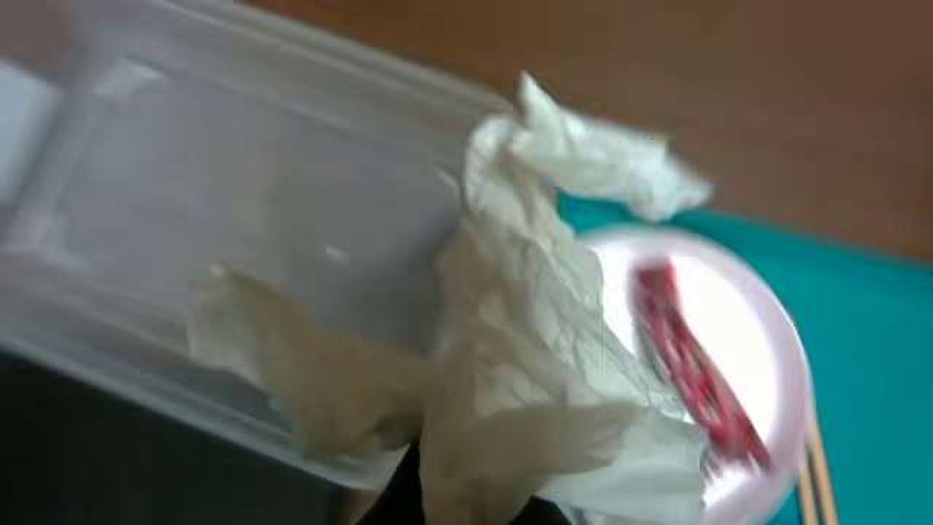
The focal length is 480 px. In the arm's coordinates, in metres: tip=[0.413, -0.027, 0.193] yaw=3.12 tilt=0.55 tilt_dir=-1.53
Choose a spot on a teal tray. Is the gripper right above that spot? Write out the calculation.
Teal tray: pixel (856, 293)
Going straight down, the gripper lands at: (477, 347)
Error right in the picture ≈ 0.231 m
Error up in the picture ≈ 0.035 m
Picture right, in the arm's axes = (cos(yaw), sin(yaw)) = (cos(3.12), sin(3.12)) = (-1.000, 0.022)
Picture up, in the arm's axes = (-sin(yaw), cos(yaw)) = (-0.022, -1.000)
Move = error right × picture right + error up × picture up = 0.231 × (-1.000, 0.022) + 0.035 × (-0.022, -1.000) = (-0.232, -0.030) m
Goal = tip + move = (0.413, -0.027) + (-0.232, -0.030) = (0.181, -0.057) m
Length of the move = √((-0.232)² + (-0.030)²) = 0.234 m
Lined up (within 0.02 m)? 0.234 ≥ 0.02, so no
